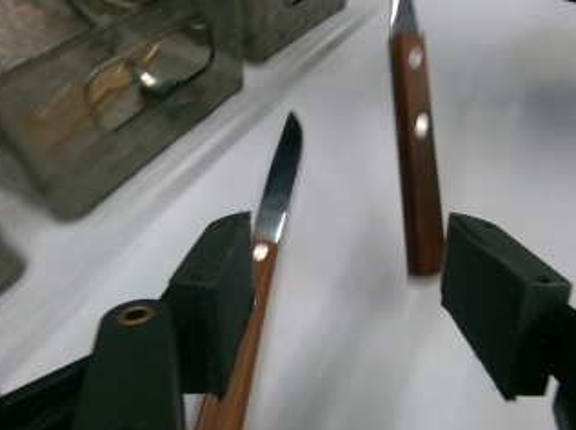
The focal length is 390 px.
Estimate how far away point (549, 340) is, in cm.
6.9
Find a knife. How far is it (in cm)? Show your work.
Position in the image: (422, 213)
Endpoints: (398, 138), (433, 136)
Size in the image = √((433 − 398)² + (138 − 136)²) = 35 px
True size ≈ 1.3 cm
Depth = focal length × true size / size in the image = 390 × 1.3 / 35 = 14.5 cm
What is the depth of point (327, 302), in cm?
17.2
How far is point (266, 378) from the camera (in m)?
0.149
